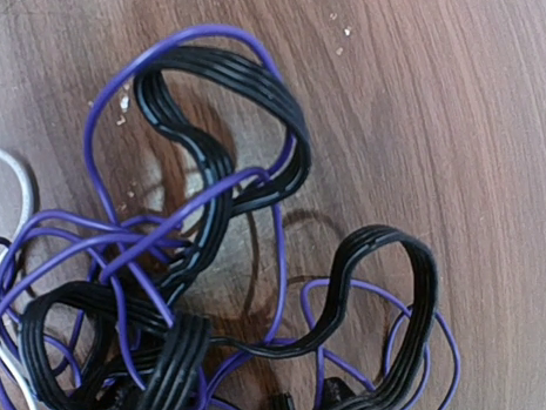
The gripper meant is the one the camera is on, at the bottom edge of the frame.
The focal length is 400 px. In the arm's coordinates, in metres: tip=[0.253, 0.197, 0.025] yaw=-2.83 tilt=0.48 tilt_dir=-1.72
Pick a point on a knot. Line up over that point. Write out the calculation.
Knot: pixel (170, 384)
Where the gripper would land: (216, 378)
Offset right in the picture ~ -0.015 m
Offset up in the picture ~ 0.018 m
Picture right, in the arm's axes = (cos(yaw), sin(yaw)) = (cos(-2.83), sin(-2.83)) = (-0.952, -0.307)
Picture up, in the arm's axes = (-sin(yaw), cos(yaw)) = (0.307, -0.952)
Move = offset right * picture right + offset up * picture up = -0.015 * (-0.952, -0.307) + 0.018 * (0.307, -0.952) = (0.020, -0.013) m
Target = tip + move = (0.253, 0.197) + (0.020, -0.013) = (0.273, 0.184) m
Length of the move = sqrt(0.020**2 + (-0.013)**2) = 0.024 m
Lined up to begin with (within 0.02 m)? 0.024 >= 0.02, so no
